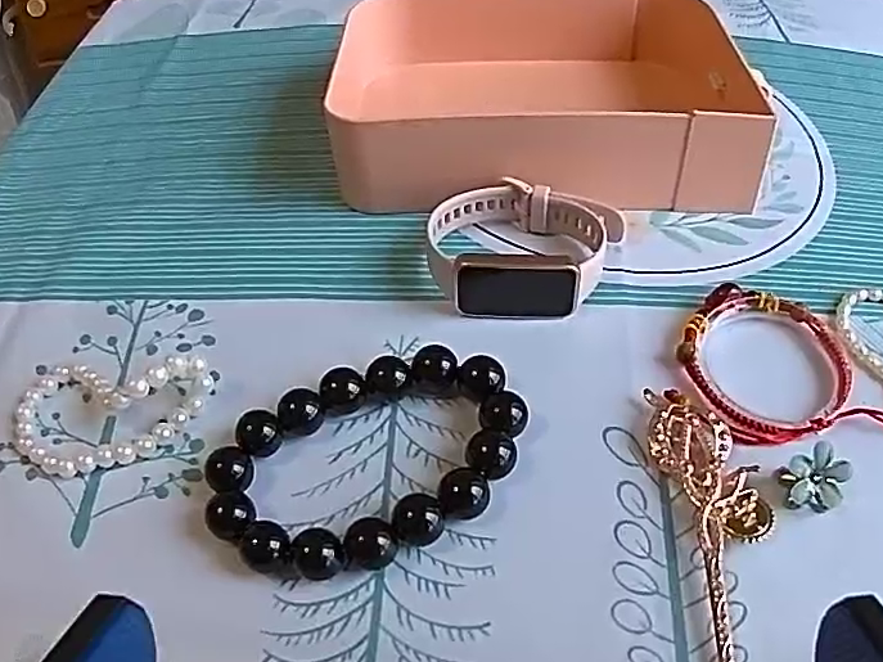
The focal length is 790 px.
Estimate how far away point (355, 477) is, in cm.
24.2
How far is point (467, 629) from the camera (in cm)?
21.1
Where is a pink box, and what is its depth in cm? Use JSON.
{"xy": [451, 93], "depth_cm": 37.5}
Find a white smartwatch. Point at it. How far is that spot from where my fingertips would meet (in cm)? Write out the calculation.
Where the fingertips would meet: pixel (476, 588), depth: about 13.1 cm
White smartwatch: pixel (486, 284), depth: about 27.1 cm
Forward = object depth - fingertip depth = 27.1 - 13.1 = 14.0 cm
Right of the fingertips: about 0.3 cm
Down from the fingertips: about -6.8 cm
Distance = sqrt(forward^2 + right^2 + down^2) = sqrt(14.0^2 + 0.3^2 + (-6.8)^2) = 15.6 cm
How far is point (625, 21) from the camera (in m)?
0.377
